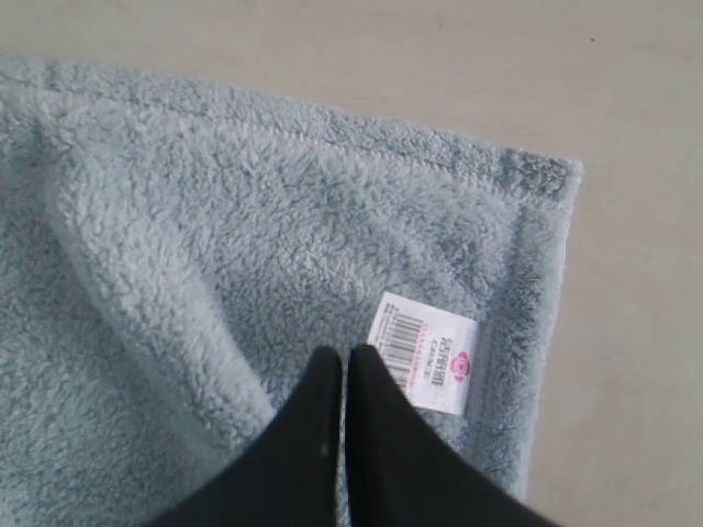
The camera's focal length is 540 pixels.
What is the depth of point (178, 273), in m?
0.17
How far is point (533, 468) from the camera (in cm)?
17.9
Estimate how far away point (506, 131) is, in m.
0.20
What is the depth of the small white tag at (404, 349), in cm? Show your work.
Actual size ≈ 3.6 cm
Endpoints: (369, 338), (470, 371)
Apparent size = √((470 − 369)² + (371 − 338)²) = 106 px
Distance = focal length × actual size ÷ apparent size = 540 × 3.6 ÷ 106 = 18.3 cm
